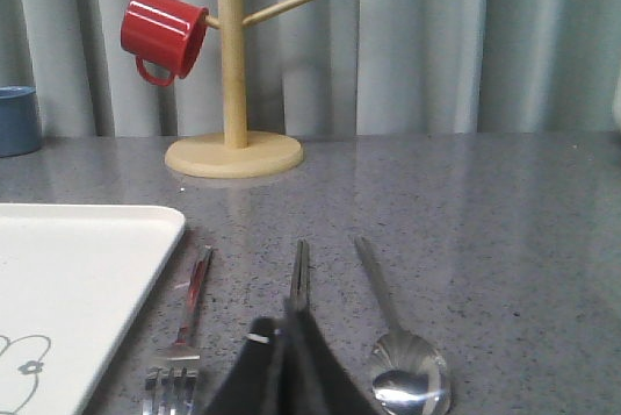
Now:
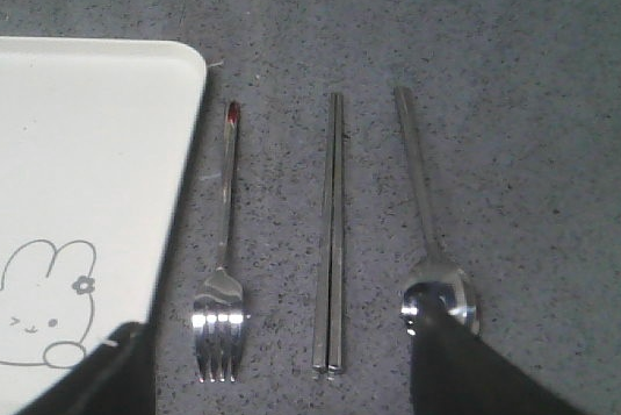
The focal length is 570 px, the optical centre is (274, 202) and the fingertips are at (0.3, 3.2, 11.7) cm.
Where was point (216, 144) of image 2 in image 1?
[187, 273]
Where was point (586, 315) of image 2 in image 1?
[564, 388]
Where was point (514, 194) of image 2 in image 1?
[474, 303]
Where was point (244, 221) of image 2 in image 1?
[208, 322]
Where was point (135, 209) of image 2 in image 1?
[99, 313]
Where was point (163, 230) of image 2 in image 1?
[122, 325]
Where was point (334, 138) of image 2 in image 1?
[300, 265]
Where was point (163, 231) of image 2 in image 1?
[122, 326]
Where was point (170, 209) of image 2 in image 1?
[132, 310]
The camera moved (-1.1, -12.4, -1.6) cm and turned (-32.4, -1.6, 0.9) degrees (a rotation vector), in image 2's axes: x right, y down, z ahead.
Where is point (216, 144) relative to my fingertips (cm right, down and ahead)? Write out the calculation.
In image 1: (187, 273)
Lens distortion: small
Without the rotation = (187, 273) rotated by (32.4, 1.6, -0.9) degrees = (195, -66)
Shift in y = -66 - 144 = -210 px
Pixels from centre = -66 - 202 = -268 px
Depth = (focal length * move down - pixels from centre * move ahead) / shift = (570 * (-12.4) - (-268) * (-1.6)) / (-210) = (-7068 - 428.8) / (-210) = -7496.8 / (-210) = 35.7 cm
Right of the camera = (x - centre x) * depth / focal length = (216 - 274) * 35.7 / 570 = -3.6 cm
Down from the camera = (y - centre y) * depth / focal length = (144 - 202) * 35.7 / 570 = -3.6 cm
Offset = (right, down, depth) - fingertips = (-3.6, -3.6, 35.7) - (0.3, 3.2, 11.7) = (-3.9, -6.8, 24.0) cm
Between the fingers? no
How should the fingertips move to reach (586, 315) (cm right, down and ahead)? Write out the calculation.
In image 1: (564, 388)
Lens distortion: small
Without the rotation = (564, 388) rotated by (32.4, 1.6, -0.9) degrees = (580, 52)
Shift in y = 52 - 315 = -263 px
Pixels from centre = 52 - 202 = -150 px
Depth = (focal length * move down - pixels from centre * move ahead) / shift = (570 * (-12.4) - (-150) * (-1.6)) / (-263) = (-7068 - 240) / (-263) = -7308 / (-263) = 27.8 cm
Right of the camera ≈ 15.0 cm
Down from the camera ≈ 5.4 cm
Offset = (right, down, depth) - fingertips = (15.0, 5.4, 27.8) - (0.3, 3.2, 11.7) = (14.7, 2.2, 16.1) cm
Between the fingers? no
